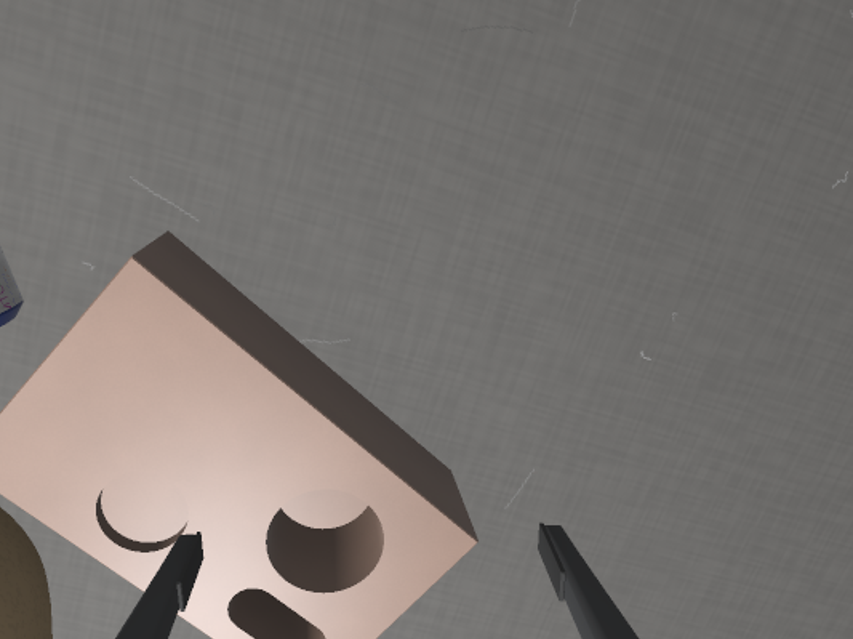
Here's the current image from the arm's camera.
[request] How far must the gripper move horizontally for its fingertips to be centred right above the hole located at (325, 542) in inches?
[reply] 2.1 inches.
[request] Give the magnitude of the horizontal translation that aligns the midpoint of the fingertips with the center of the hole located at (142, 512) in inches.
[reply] 3.4 inches.
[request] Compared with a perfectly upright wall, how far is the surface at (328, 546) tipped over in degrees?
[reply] 0°.
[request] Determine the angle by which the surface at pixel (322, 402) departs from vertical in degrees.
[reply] 1°.
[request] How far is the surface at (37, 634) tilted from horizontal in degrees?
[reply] 77°.
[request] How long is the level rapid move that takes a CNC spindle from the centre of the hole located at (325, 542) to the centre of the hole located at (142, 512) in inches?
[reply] 2.7 inches.
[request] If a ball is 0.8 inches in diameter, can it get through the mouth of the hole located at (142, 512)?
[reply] Yes.
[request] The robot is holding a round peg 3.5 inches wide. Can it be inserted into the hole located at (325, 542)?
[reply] No.
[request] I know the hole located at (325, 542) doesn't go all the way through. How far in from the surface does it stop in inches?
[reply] 1.9 inches.
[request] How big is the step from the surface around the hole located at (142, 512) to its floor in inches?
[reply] 0.3 inches.
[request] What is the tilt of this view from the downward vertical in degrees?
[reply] 17°.
